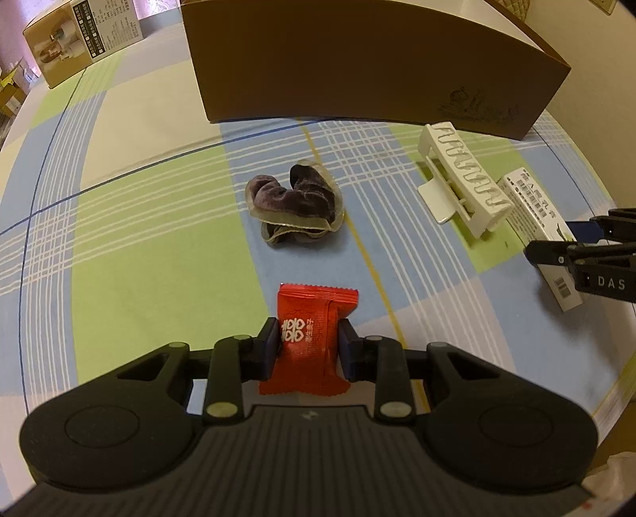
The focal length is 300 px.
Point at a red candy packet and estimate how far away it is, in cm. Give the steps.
Position in the image: (312, 334)
Opposite edges: (303, 392), (314, 285)
Apparent size = √((314 − 303)² + (392 − 285)²) = 108 px
True size ≈ 5.7 cm
Distance = focal length × true size ÷ apparent size = 300 × 5.7 ÷ 108 = 15.8 cm
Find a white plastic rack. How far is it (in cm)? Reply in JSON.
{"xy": [463, 183], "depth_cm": 17.4}
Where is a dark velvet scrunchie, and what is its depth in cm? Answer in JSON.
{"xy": [296, 203], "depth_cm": 15.4}
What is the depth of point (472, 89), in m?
0.207
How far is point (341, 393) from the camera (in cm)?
14.2
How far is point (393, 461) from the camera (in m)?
0.044
